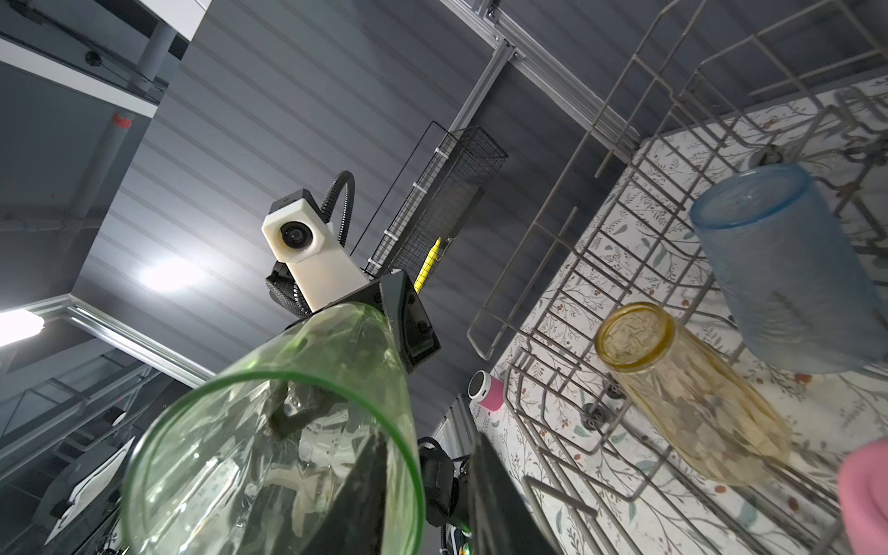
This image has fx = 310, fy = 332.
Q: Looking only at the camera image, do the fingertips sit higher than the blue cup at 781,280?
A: no
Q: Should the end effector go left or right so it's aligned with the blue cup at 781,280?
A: right
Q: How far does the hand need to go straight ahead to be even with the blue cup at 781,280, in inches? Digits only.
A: 5.1
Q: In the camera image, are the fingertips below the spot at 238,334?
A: yes
